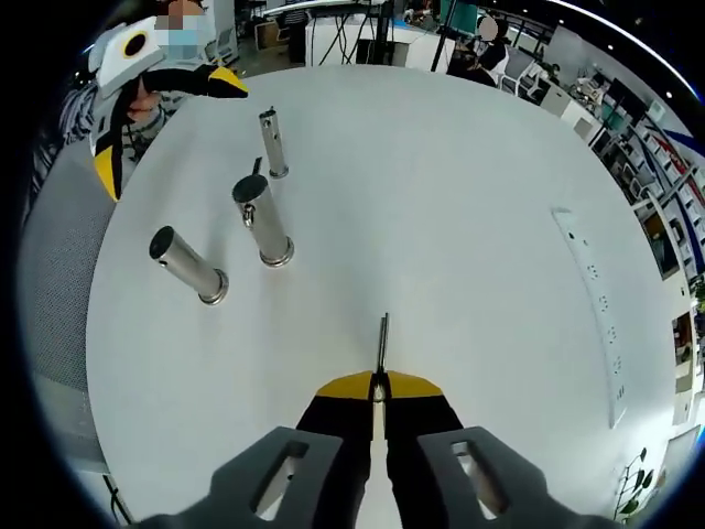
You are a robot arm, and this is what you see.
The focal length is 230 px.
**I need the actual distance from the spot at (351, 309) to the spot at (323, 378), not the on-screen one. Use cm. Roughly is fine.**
About 5 cm.

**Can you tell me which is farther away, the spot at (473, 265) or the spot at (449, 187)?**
The spot at (449, 187).

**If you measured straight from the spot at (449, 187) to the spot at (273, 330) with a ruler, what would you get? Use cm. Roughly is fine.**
About 19 cm.

